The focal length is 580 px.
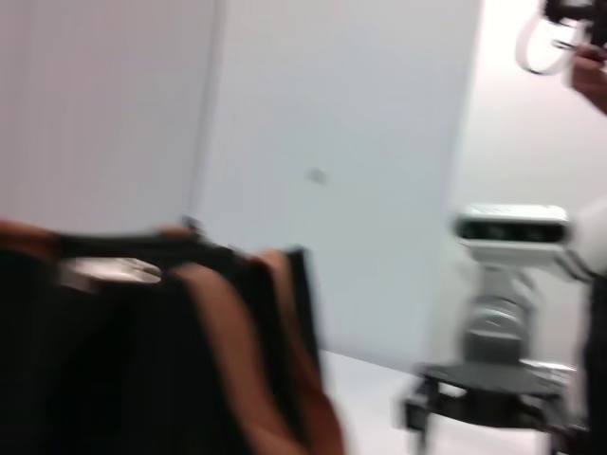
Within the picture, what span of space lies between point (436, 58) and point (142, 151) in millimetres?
460

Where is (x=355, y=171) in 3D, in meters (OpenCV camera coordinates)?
(0.092, -0.094, 0.921)

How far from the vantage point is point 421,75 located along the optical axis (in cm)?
88.3

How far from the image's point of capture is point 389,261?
921mm

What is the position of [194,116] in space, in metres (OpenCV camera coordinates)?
(-0.171, -0.191, 0.969)

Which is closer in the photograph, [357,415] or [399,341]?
[357,415]

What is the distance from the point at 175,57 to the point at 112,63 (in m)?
0.149

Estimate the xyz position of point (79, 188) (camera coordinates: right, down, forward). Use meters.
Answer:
(-0.278, -0.053, 0.741)

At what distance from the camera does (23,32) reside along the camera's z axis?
24.01 inches

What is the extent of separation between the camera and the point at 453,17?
2.836ft

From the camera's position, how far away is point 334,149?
3.036 feet

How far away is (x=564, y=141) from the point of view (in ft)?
3.315

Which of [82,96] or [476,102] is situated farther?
[476,102]

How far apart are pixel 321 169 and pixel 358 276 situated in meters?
0.184

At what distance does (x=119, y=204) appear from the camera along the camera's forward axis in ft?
2.709

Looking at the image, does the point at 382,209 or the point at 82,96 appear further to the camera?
the point at 382,209

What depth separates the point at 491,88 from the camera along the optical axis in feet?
3.355

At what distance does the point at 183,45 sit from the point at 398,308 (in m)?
0.533

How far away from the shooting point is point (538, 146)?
40.08 inches

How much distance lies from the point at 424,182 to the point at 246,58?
0.351 meters

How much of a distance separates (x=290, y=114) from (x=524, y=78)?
41.9 cm
